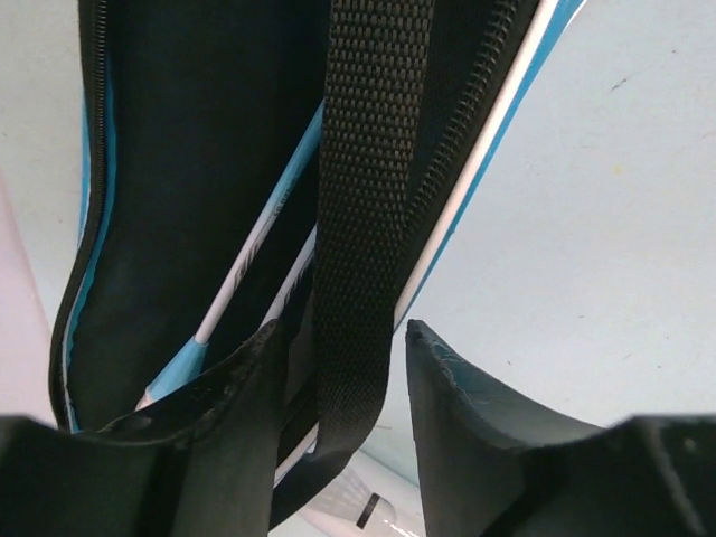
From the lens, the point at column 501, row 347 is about 12.6 in away.
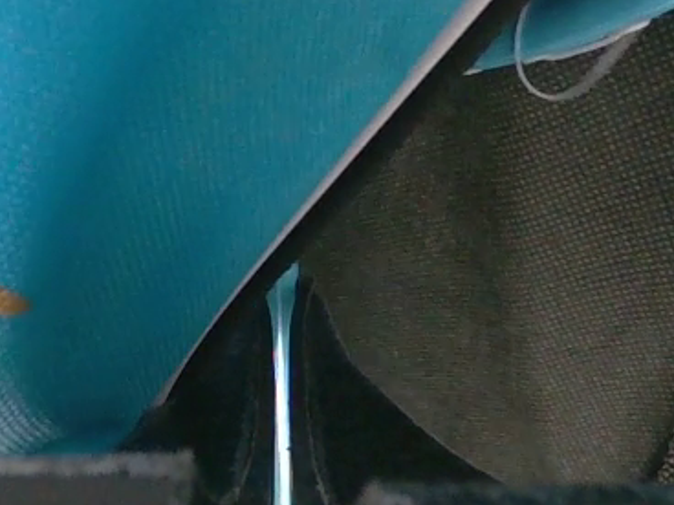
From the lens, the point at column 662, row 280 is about 6.7 in away.
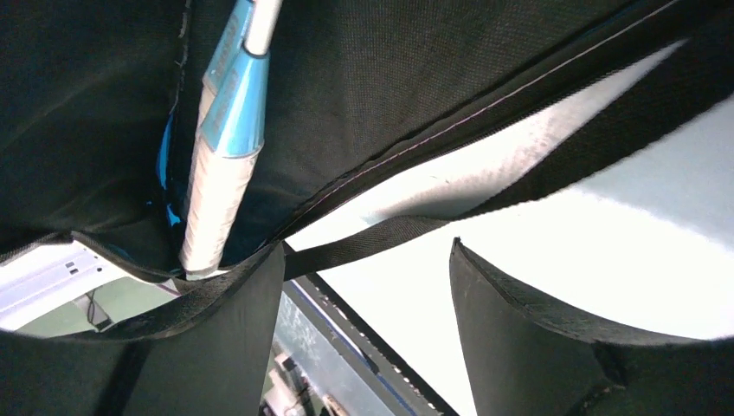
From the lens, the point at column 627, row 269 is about 5.4 in away.
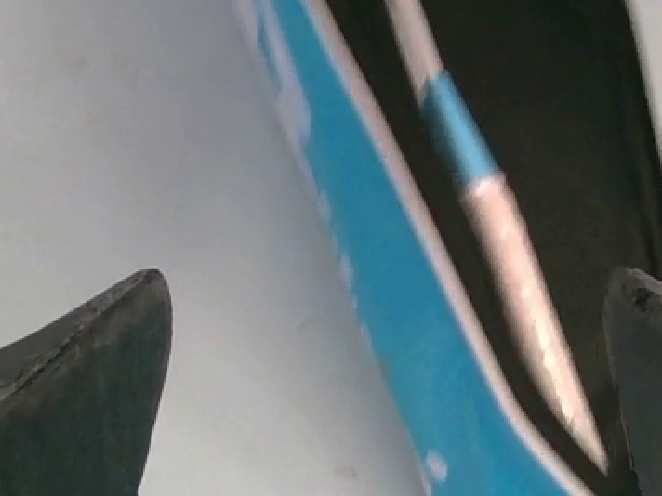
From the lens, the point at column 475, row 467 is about 10.7 in away.
